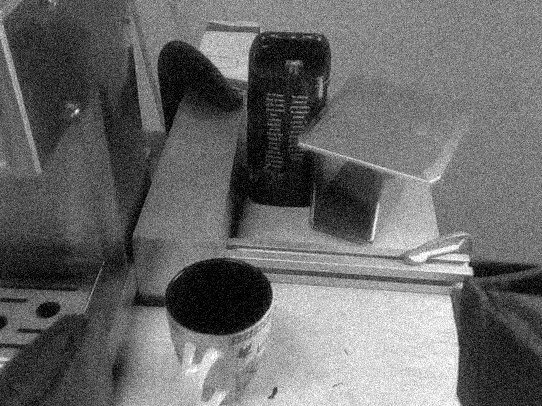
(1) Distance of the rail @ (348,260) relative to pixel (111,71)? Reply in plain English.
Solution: Looks like 28.3 cm.
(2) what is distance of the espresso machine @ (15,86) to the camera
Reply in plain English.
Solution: Roughly 36.3 cm.
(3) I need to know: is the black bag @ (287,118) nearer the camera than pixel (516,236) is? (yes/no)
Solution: Yes
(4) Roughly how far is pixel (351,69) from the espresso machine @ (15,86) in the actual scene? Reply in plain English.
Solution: My estimate is 110.8 cm.
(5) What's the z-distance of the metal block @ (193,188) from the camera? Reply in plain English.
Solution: Roughly 64.0 cm from the viewpoint.
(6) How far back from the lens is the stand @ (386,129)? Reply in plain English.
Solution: Depth: 66.4 cm.
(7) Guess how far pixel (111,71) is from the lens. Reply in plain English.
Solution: Pixel (111,71) sits about 52.8 cm away.
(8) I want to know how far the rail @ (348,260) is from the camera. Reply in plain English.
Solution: Around 64.1 cm.
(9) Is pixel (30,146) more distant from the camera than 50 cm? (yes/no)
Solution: No
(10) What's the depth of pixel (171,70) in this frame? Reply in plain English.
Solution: Approximately 79.2 cm.
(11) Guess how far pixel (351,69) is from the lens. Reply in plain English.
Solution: Approximately 140.3 cm.
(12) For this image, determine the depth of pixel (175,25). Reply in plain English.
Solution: 135.0 cm from the camera.
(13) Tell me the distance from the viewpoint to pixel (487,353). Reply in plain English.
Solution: Around 10.1 cm.
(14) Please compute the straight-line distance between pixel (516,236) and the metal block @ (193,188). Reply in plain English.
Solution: About 122.1 cm, straight-line.
